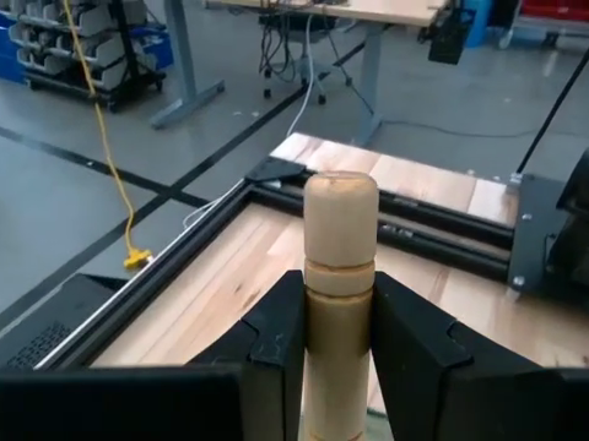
**I want to know how far the wooden handle located at (x=340, y=265) is from the camera. (Unit: metres) Roughly is fine. Number only.**
0.1

**Let me know whether the spot at (x=75, y=297) is farther from the camera than 1 metre. Reply YES or NO.**
NO.

**which is nearer, the spot at (x=427, y=132) or the spot at (x=433, y=205)**
spot at (x=433, y=205)

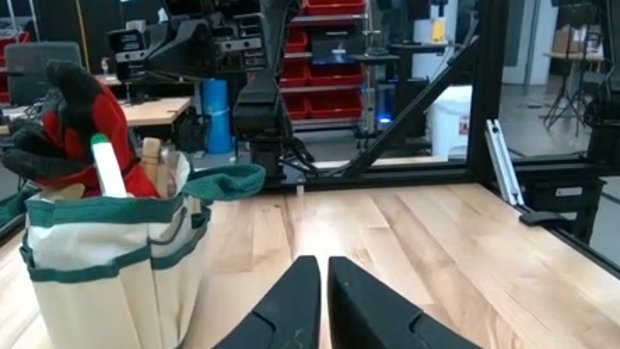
**I want to know how far the bag located at (x=114, y=268) is from the camera. (Unit: metres) Roughly is fine. Number only.**
0.3

**Let me know whether the white handle located at (x=108, y=167) is farther from the camera than 0.14 metres. Reply YES or NO.**
YES.

**which is nearer, the spot at (x=84, y=72) or the spot at (x=589, y=272)**
spot at (x=84, y=72)

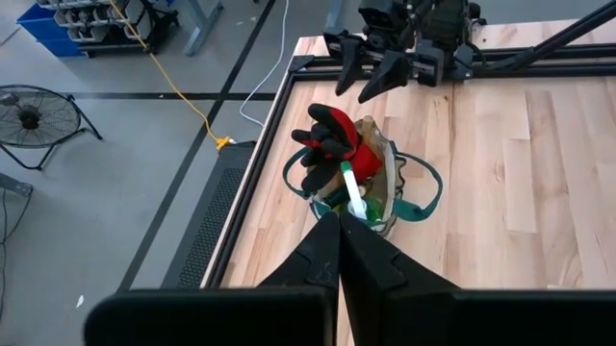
**I want to know how far the spot at (x=3, y=197) is from the camera. (Unit: metres) Roughly is fine. Number only.**
2.1

**Let me know whether the white handle located at (x=351, y=187) is farther from the camera than 0.9 metres. Reply YES or NO.**
NO.

**which is nearer, the spot at (x=232, y=155) or the spot at (x=340, y=223)**
spot at (x=340, y=223)

